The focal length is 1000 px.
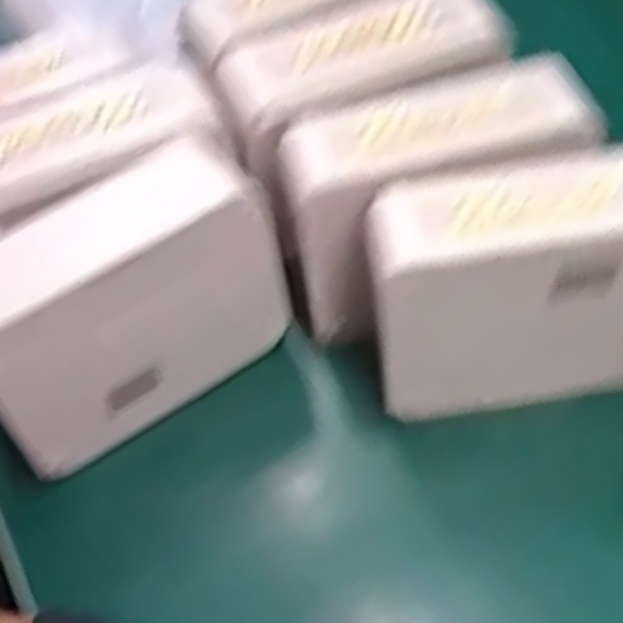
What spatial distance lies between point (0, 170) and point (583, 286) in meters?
0.233

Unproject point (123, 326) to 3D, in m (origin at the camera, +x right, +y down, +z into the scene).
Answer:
(-0.074, 0.006, 0.396)

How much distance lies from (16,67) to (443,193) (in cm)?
19.7

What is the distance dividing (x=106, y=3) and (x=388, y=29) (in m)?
0.216

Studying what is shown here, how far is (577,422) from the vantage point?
45.5 cm

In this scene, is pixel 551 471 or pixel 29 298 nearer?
pixel 29 298

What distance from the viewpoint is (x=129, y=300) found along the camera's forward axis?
1.270 feet

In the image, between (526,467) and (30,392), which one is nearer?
(30,392)

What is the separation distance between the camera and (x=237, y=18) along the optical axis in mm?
457

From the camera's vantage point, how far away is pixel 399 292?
36.9 cm

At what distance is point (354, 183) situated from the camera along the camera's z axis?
0.389 meters

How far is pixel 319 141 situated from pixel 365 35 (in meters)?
0.062

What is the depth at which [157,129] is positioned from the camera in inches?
16.30

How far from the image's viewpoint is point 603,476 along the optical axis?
0.458 meters

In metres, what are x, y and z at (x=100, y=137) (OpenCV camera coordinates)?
(-0.086, -0.070, 0.415)

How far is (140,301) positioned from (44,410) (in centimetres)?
5.9

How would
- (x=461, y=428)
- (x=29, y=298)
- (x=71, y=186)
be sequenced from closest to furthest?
(x=29, y=298)
(x=71, y=186)
(x=461, y=428)

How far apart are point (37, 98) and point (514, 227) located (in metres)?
0.209

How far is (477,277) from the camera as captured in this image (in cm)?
36.7

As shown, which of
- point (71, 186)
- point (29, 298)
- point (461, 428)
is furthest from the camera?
point (461, 428)

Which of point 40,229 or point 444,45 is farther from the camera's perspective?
point 444,45

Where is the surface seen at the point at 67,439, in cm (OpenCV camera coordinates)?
(-10.2, 5.4, 41.6)

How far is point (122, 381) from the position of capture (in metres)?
0.415
